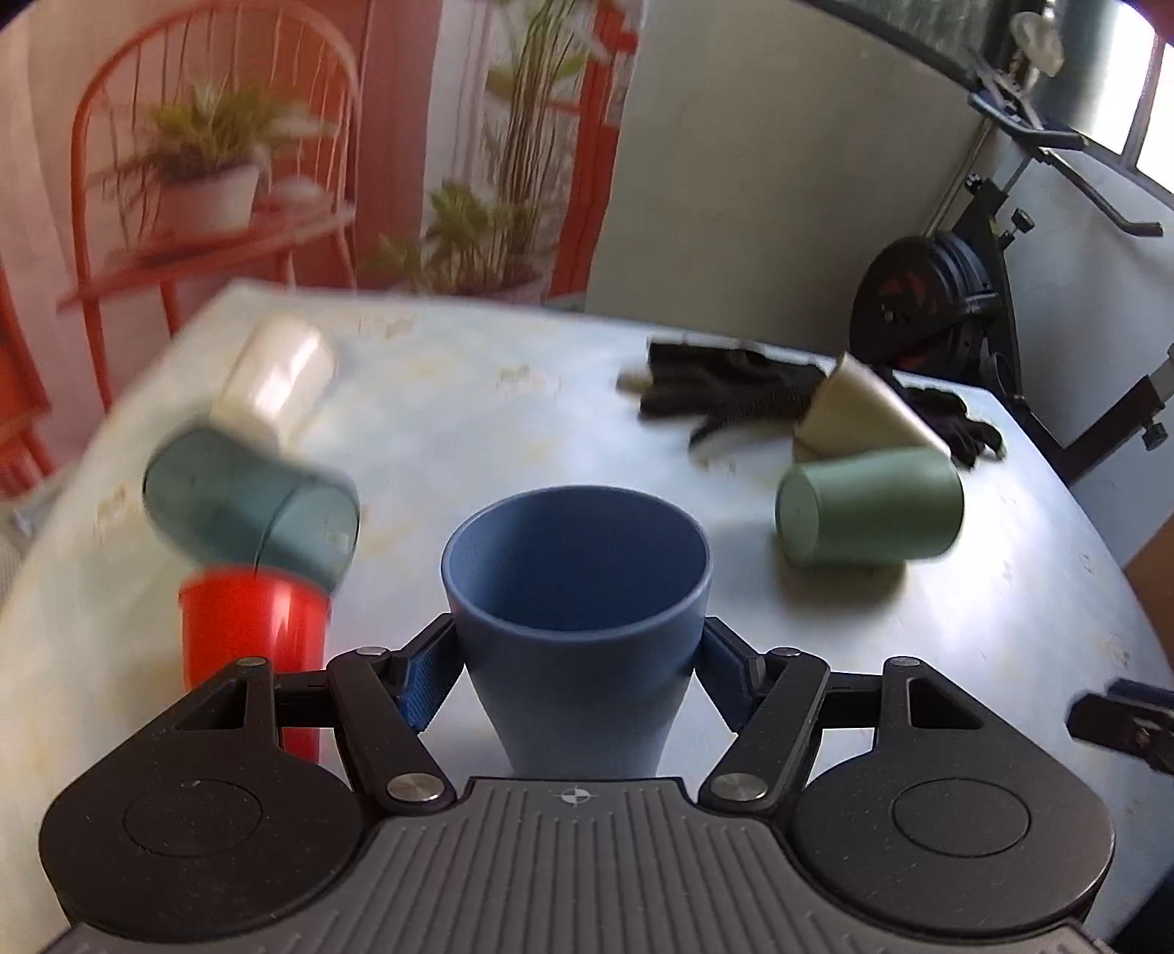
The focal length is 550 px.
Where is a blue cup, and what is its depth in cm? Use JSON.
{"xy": [577, 591], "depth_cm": 16.1}
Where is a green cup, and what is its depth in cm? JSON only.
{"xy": [878, 508], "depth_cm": 27.1}
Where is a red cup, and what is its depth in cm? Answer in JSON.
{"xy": [238, 610], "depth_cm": 16.4}
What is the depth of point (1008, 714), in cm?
24.6
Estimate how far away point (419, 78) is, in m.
0.597
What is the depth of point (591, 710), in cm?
11.5
